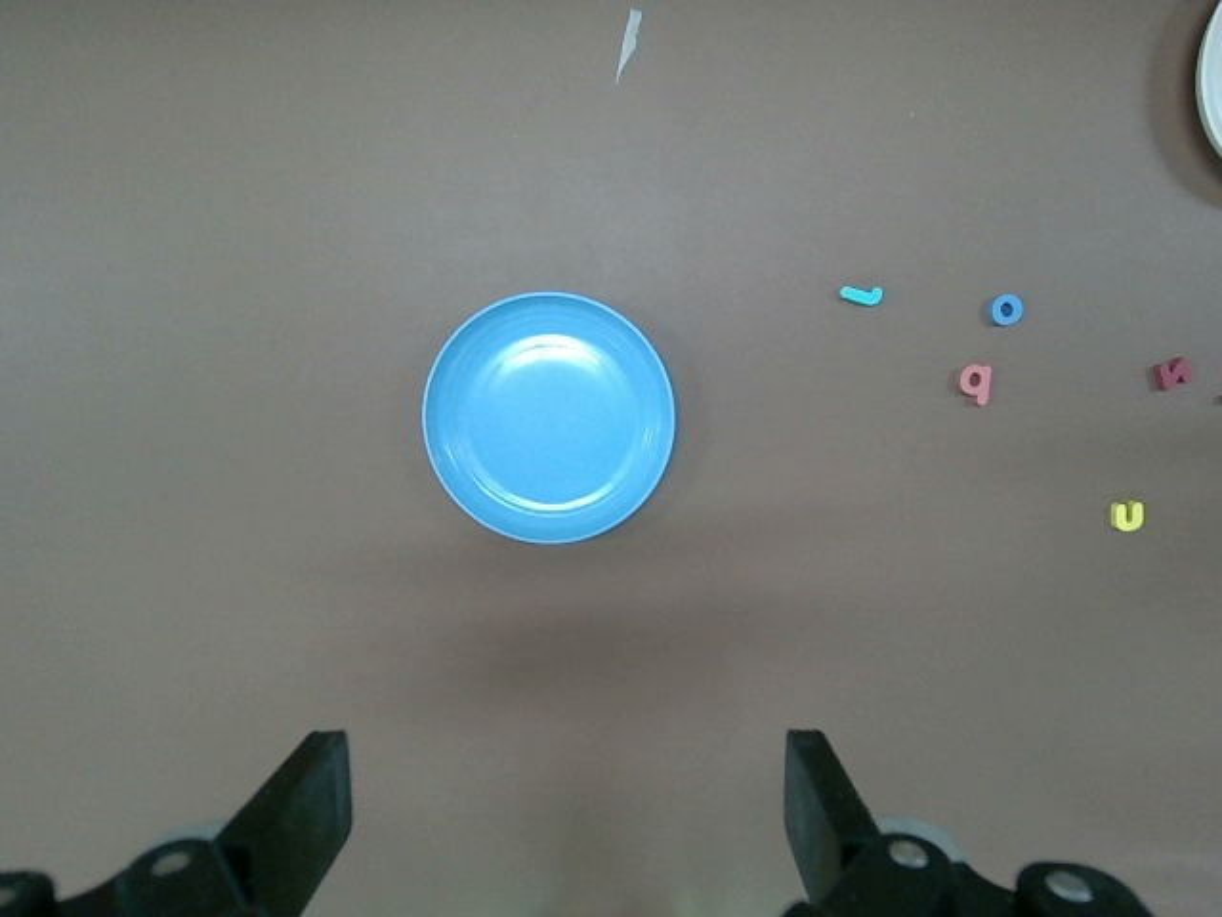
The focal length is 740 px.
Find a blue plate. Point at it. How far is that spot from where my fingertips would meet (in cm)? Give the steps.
Where the fingertips would meet: at (570, 746), depth: about 16.4 cm
Blue plate: at (548, 419), depth: about 59.8 cm
Forward = object depth - fingertip depth = 59.8 - 16.4 = 43.4 cm
Right of the fingertips: about -4.4 cm
Down from the fingertips: about -10.1 cm
Distance = sqrt(forward^2 + right^2 + down^2) = sqrt(43.4^2 + (-4.4)^2 + (-10.1)^2) = 44.8 cm
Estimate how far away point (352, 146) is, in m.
0.568
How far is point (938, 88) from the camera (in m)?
0.574
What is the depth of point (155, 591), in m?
0.617
